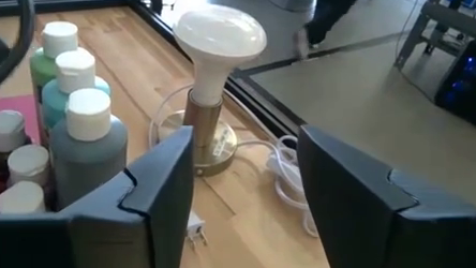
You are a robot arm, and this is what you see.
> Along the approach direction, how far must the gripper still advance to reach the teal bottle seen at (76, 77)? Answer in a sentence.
Along the tool axis, the teal bottle seen at (76, 77) sits beyond the tool tip by 5.4 in.
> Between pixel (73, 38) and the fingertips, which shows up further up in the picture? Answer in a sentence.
In the picture, pixel (73, 38) appears further up.
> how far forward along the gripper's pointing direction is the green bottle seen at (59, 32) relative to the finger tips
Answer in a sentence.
The remaining forward travel before the fingers are even with the green bottle seen at (59, 32) is 7.1 in.
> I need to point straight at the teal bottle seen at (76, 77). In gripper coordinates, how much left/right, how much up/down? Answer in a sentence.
To line the gripper up with the teal bottle seen at (76, 77) in its own frame, it should move 4.4 in left and 1.0 in down.
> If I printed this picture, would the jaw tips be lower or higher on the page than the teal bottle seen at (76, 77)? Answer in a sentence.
The jaw tips are lower in the picture.
